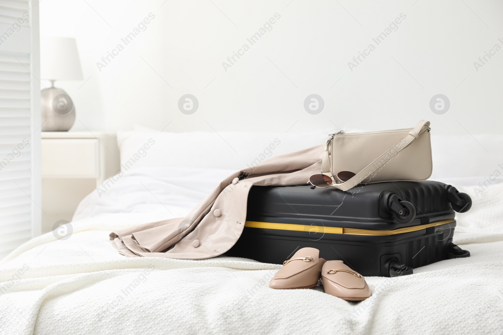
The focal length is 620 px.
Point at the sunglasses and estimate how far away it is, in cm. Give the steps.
Position in the image: (329, 179)
Edges: (307, 183), (356, 175)
Size in pixels = sqrt((356 - 307)**2 + (183 - 175)**2) = 50 px
Actual size ~ 12.8 cm
Distance = focal length * actual size / size in pixels = 620 * 12.8 / 50 = 158.7 cm
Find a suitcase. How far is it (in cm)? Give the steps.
Position in the image: (354, 224)
Edges: (246, 224), (455, 224)
Size in pixels = 455 - 246 = 209 px
Actual size ~ 54.6 cm
Distance = focal length * actual size / size in pixels = 620 * 54.6 / 209 = 162.0 cm
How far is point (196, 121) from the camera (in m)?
3.263
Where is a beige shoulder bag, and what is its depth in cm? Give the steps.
Position in the image: (379, 155)
Edges: (322, 161), (430, 151)
Size in pixels = sqrt((430 - 322)**2 + (161 - 151)**2) = 108 px
Actual size ~ 28.8 cm
Distance = focal length * actual size / size in pixels = 620 * 28.8 / 108 = 165.3 cm
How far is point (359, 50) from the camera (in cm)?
292.5
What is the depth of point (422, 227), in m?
1.633
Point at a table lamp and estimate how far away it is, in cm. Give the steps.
Position in the image: (53, 71)
Edges: (56, 130), (59, 37)
Size in pixels = sqrt((59 - 56)**2 + (130 - 37)**2) = 93 px
Actual size ~ 44.9 cm
Distance = focal length * actual size / size in pixels = 620 * 44.9 / 93 = 299.3 cm
